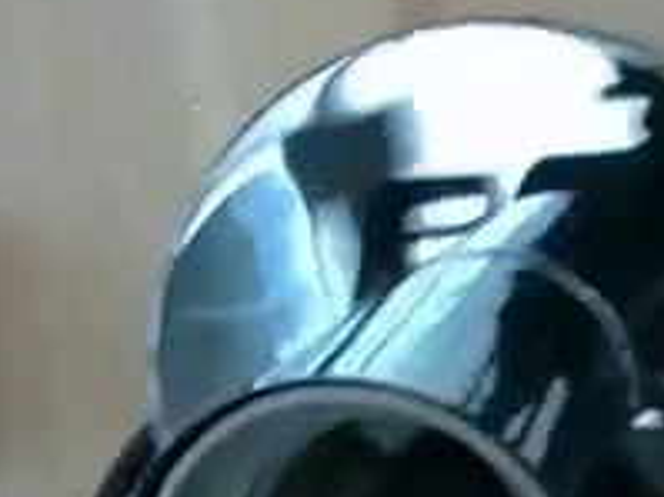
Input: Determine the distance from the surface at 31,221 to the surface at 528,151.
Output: Around 12.5 cm, point to point.
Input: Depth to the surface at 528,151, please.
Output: Roughly 13.5 cm from the viewpoint.
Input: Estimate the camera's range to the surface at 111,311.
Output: 21.3 cm, roughly.
